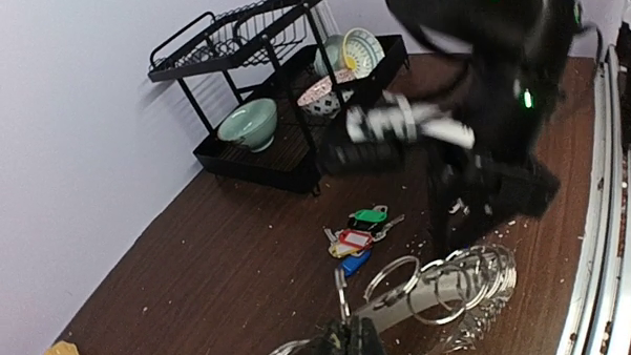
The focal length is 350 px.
The side of the gripper that the green tag is on is the right.
The along-axis distance from the fingertips to the blue-tagged key works out to 25.6 centimeters.
The left-right offset of the blue-tagged key with respect to the end effector is 0.3 centimeters to the right.
